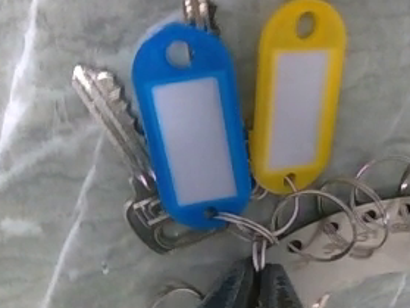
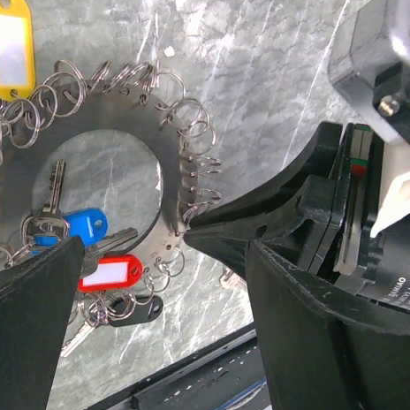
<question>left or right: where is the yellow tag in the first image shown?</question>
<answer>right</answer>
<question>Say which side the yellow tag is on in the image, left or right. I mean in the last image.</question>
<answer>left</answer>
